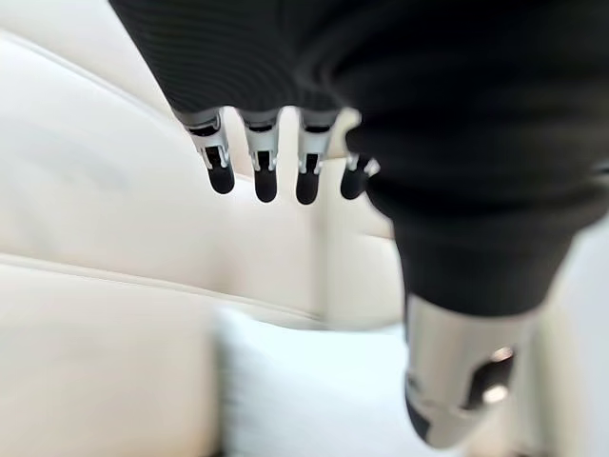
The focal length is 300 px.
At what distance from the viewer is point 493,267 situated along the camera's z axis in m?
0.06

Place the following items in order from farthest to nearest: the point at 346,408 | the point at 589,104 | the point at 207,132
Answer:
1. the point at 346,408
2. the point at 207,132
3. the point at 589,104

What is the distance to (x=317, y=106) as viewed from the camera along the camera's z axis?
89 mm

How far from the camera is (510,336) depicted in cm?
6.3

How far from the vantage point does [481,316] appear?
0.197 ft

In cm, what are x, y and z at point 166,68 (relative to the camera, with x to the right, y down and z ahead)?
(-3.8, -4.6, 7.8)

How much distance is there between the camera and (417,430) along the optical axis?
88 mm

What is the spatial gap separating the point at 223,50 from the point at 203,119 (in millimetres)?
47

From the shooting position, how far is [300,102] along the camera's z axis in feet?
0.28

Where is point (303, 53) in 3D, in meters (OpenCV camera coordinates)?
(-0.002, -0.041, 0.064)

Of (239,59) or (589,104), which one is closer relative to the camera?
(589,104)

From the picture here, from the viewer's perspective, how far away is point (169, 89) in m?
0.09

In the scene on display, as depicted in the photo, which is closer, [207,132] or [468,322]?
[468,322]

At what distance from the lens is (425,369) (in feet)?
0.24

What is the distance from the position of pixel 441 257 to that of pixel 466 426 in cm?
5.2

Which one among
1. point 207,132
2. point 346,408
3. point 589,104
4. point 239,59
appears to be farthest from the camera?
point 346,408

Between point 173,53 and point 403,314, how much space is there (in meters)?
0.09

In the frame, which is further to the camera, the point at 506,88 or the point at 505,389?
the point at 505,389

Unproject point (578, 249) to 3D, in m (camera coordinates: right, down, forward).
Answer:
(0.490, 0.008, 0.549)

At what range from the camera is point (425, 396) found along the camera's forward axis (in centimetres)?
7.8

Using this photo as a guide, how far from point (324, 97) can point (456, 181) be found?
46mm

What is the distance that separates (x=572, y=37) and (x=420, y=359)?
0.07 meters
